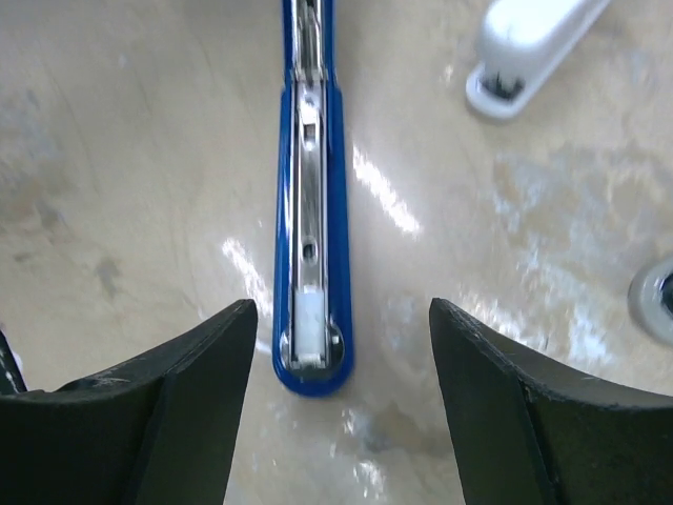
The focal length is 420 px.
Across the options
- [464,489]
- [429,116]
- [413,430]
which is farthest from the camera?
[429,116]

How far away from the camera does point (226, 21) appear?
24.5cm

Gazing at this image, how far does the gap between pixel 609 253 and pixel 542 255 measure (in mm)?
28

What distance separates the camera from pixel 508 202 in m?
0.192

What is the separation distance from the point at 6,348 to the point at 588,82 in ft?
1.095

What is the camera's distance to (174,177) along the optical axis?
0.752ft

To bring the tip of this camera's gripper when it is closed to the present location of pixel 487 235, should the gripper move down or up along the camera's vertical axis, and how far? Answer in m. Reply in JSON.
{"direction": "up", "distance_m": 0.029}

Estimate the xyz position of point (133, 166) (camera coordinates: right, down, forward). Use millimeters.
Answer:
(-122, -53, 236)

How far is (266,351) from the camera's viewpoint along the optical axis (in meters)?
0.199

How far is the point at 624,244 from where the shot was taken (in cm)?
17.9

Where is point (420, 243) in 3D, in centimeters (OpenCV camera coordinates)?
(3.6, -0.7, 19.6)

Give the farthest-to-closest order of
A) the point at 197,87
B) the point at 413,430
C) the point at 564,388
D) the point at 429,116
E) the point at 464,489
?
1. the point at 197,87
2. the point at 429,116
3. the point at 413,430
4. the point at 464,489
5. the point at 564,388

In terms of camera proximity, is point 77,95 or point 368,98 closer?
point 368,98

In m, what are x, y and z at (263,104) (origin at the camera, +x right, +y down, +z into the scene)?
(-0.045, -0.085, 0.228)

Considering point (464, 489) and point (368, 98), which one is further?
point (368, 98)

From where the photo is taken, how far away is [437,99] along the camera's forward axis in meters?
0.209

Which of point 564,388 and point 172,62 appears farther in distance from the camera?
point 172,62

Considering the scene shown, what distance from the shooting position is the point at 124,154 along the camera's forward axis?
0.784ft

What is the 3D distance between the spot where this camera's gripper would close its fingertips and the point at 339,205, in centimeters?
5.6

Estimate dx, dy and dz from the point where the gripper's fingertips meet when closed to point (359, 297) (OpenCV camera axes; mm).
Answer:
(8, 0, 47)

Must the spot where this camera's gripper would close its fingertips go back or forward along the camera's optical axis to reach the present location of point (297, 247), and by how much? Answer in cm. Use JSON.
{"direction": "forward", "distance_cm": 2.1}

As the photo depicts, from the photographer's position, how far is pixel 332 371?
17.0 cm

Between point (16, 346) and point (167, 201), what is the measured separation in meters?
0.116

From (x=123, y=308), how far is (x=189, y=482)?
15.7cm

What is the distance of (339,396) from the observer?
0.189 metres

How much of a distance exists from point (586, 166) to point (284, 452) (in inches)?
7.50

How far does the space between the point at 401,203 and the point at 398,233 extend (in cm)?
1.5
